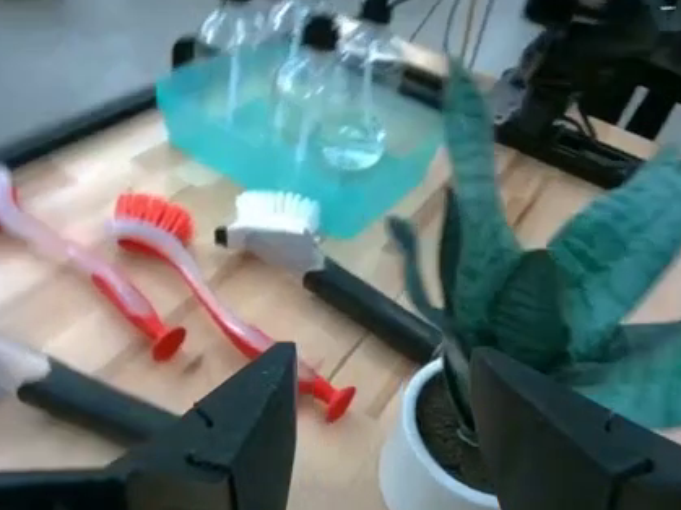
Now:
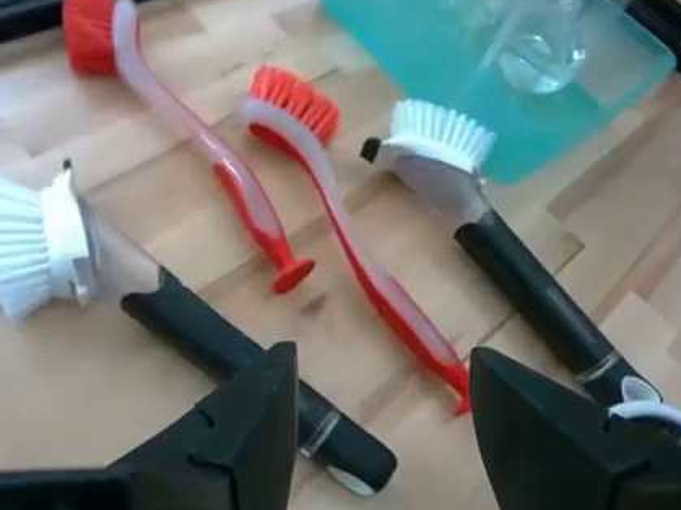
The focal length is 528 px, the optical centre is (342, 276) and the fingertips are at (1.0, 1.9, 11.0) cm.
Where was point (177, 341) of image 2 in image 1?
[77, 417]
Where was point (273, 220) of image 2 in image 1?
[146, 305]
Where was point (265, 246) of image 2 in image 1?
[141, 326]
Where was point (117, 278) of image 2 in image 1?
[12, 375]
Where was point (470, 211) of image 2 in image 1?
[312, 264]
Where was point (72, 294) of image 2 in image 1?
out of view
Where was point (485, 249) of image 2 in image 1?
[327, 288]
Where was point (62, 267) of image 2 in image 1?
out of view
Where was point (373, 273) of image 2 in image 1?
[237, 328]
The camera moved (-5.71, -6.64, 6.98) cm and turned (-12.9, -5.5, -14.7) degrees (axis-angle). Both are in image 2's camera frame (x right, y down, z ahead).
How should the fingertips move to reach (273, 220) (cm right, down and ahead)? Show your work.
In image 1: (146, 305)
Lens distortion: small
With the camera's turn undone = (146, 305) rotated by (12.9, 5.5, 14.7) degrees = (212, 143)
Parallax in y = 143 - 220 = -77 px
Pixels from centre = 143 - 276 = -133 px
Depth = (focal length · move down - pixels from centre · move ahead) / parallax = (528 · (-6.64) - (-133) · 6.98) / (-77) = (-3505.92 - (-928.34)) / (-77) = -2577.58 / (-77) = 33.5 cm
Right of the camera = (x - centre x) · depth / focal length = (273 - 342) · 33.5 / 528 = -4.4 cm
Down from the camera = (y - centre y) · depth / focal length = (220 - 276) · 33.5 / 528 = -3.6 cm
From the fingertips = (right, down, depth) - fingertips = (-4.4, -3.6, 33.5) - (1.0, 1.9, 11.0) = (-5.4, -5.5, 22.5) cm
Between the fingers? no
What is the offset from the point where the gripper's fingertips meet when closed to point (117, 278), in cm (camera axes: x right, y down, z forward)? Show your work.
In image 1: (12, 375)
Lens distortion: small
With the camera's turn undone = (12, 375) rotated by (12.9, 5.5, 14.7) degrees = (80, 178)
Parallax in y = 178 - 278 = -100 px
Pixels from centre = 178 - 276 = -98 px
Depth = (focal length · move down - pixels from centre · move ahead) / parallax = (528 · (-6.64) - (-98) · 6.98) / (-100) = (-3505.92 - (-684.04)) / (-100) = -2821.88 / (-100) = 28.2 cm
Right of the camera = (x - centre x) · depth / focal length = (117 - 342) · 28.2 / 528 = -12.0 cm
Down from the camera = (y - centre y) · depth / focal length = (278 - 276) · 28.2 / 528 = 0.1 cm
From the fingertips = (right, down, depth) - fingertips = (-12.0, 0.1, 28.2) - (1.0, 1.9, 11.0) = (-13.0, -1.8, 17.2) cm
Between the fingers? no
